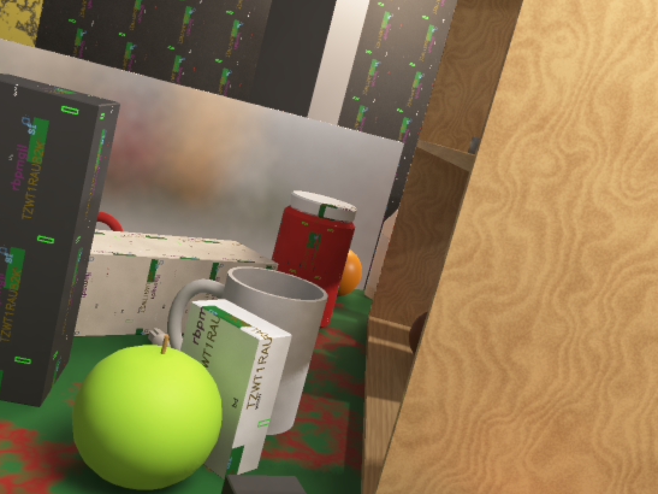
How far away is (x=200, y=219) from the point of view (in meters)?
1.090

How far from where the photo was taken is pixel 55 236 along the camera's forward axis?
0.422m

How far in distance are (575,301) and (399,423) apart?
0.107 meters

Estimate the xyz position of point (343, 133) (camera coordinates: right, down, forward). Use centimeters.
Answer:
(2.4, -18.8, 117.8)

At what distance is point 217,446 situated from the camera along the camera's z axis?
420 mm

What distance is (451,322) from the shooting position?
1.162 feet

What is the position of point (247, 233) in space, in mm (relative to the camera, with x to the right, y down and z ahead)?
(-131, -22, 1139)

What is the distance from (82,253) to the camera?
46.9 centimetres

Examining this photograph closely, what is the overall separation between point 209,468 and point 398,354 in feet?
1.062

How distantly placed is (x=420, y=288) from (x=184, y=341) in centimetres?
42.9

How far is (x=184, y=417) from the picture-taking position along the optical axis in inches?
14.26

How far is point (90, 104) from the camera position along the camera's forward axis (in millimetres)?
409

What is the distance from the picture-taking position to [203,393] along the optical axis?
0.377 m

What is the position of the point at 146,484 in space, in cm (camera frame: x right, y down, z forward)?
(-9.4, 12.3, 36.6)

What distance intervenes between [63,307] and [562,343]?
296mm

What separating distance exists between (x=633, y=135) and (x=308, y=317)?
9.25 inches

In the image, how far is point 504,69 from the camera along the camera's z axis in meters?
0.333
